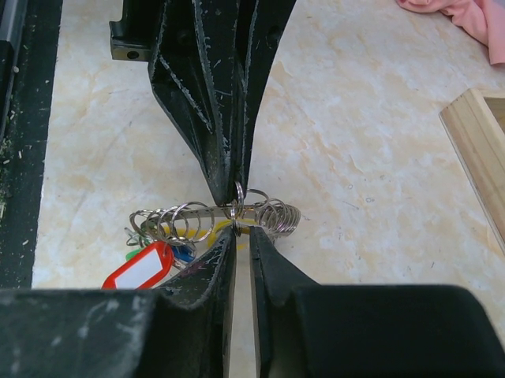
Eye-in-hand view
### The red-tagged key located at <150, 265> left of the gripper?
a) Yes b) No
a) Yes

